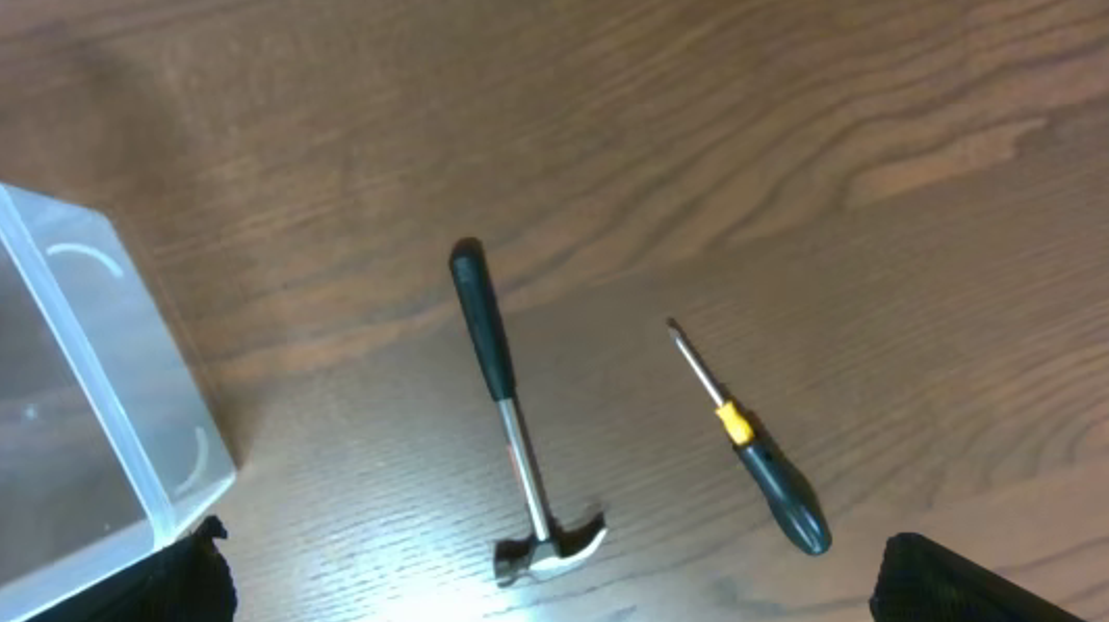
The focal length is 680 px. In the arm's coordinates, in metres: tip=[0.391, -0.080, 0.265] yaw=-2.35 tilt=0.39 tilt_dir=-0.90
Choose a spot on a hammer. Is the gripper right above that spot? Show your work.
Hammer: at (537, 556)
Where the gripper would land: (523, 385)
Gap right in the image ~ 0.008 m
Gap up in the image ~ -0.093 m
Image right, in the arm's axes = (cos(yaw), sin(yaw)) = (cos(-2.35), sin(-2.35)) = (-0.703, -0.711)
Image up, in the arm's axes = (-sin(yaw), cos(yaw)) = (0.711, -0.703)
Move = gap right * image right + gap up * image up = 0.008 * (-0.703, -0.711) + (-0.093) * (0.711, -0.703) = (-0.072, 0.060) m
Goal = tip + move = (0.391, -0.080) + (-0.072, 0.060) = (0.319, -0.020) m
Length of the move = sqrt((-0.072)**2 + 0.060**2) = 0.094 m
Lined up (within 0.02 m)? 0.094 >= 0.02, so no
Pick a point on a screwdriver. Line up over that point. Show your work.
Screwdriver: at (783, 483)
Where the gripper would land: (523, 385)
Gap right in the image ~ 0.142 m
Gap up in the image ~ -0.052 m
Image right, in the arm's axes = (cos(yaw), sin(yaw)) = (cos(-2.35), sin(-2.35)) = (-0.703, -0.711)
Image up, in the arm's axes = (-sin(yaw), cos(yaw)) = (0.711, -0.703)
Move = gap right * image right + gap up * image up = 0.142 * (-0.703, -0.711) + (-0.052) * (0.711, -0.703) = (-0.137, -0.064) m
Goal = tip + move = (0.391, -0.080) + (-0.137, -0.064) = (0.254, -0.144) m
Length of the move = sqrt((-0.137)**2 + (-0.064)**2) = 0.151 m
Lined up before the move (within 0.02 m)? 0.151 >= 0.02, so no
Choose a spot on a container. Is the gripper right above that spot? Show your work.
Container: at (61, 462)
Where the gripper would land: (523, 385)
Gap right in the image ~ -0.253 m
Gap up in the image ~ -0.044 m
Image right, in the arm's axes = (cos(yaw), sin(yaw)) = (cos(-2.35), sin(-2.35)) = (-0.703, -0.711)
Image up, in the arm's axes = (-sin(yaw), cos(yaw)) = (0.711, -0.703)
Move = gap right * image right + gap up * image up = -0.253 * (-0.703, -0.711) + (-0.044) * (0.711, -0.703) = (0.147, 0.211) m
Goal = tip + move = (0.391, -0.080) + (0.147, 0.211) = (0.538, 0.131) m
Length of the move = sqrt(0.147**2 + 0.211**2) = 0.257 m
Lined up (within 0.02 m)? 0.257 >= 0.02, so no
